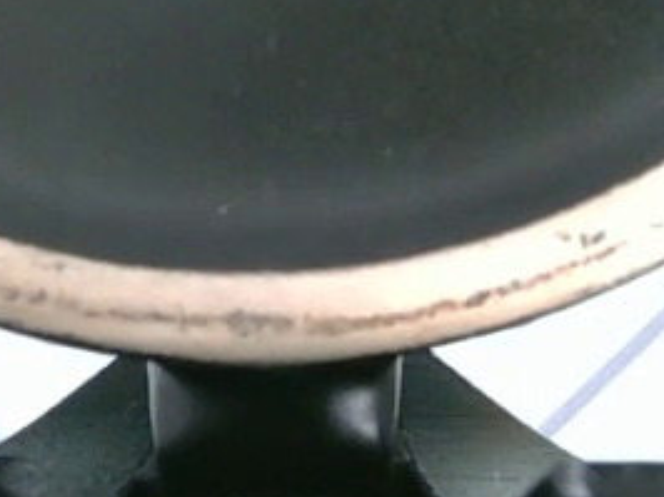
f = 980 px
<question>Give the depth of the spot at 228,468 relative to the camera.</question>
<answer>Around 8 centimeters</answer>
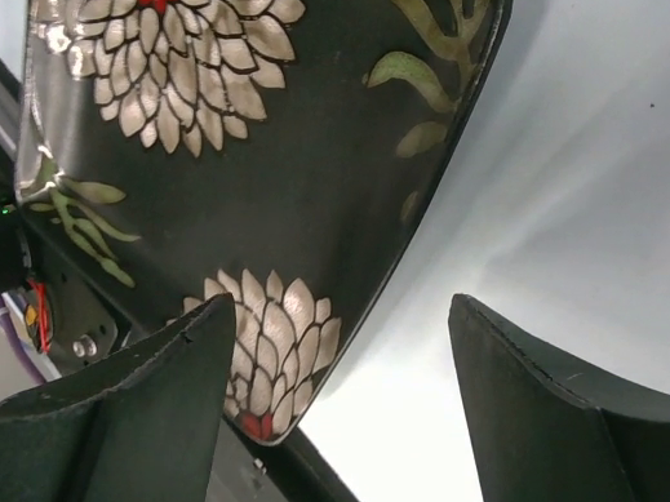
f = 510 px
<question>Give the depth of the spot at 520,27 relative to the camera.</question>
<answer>Around 13 centimeters</answer>
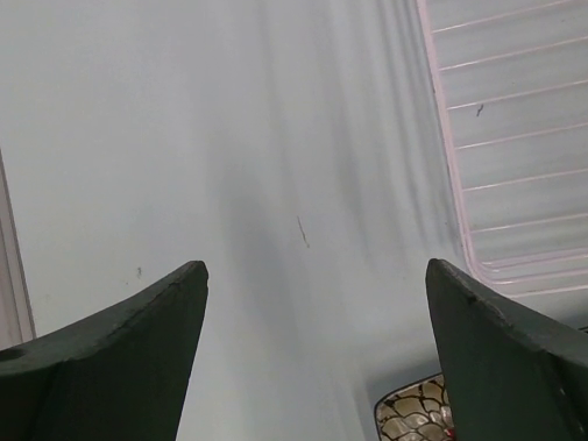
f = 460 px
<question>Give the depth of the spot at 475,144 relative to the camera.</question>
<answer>Around 32 centimeters</answer>
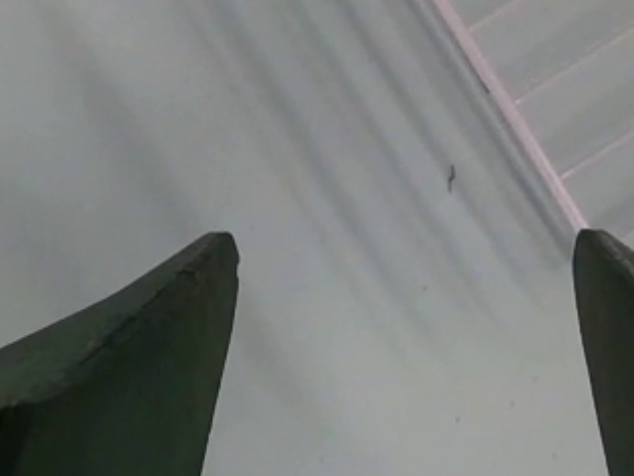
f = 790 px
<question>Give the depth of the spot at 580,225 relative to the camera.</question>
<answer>Around 27 centimeters</answer>
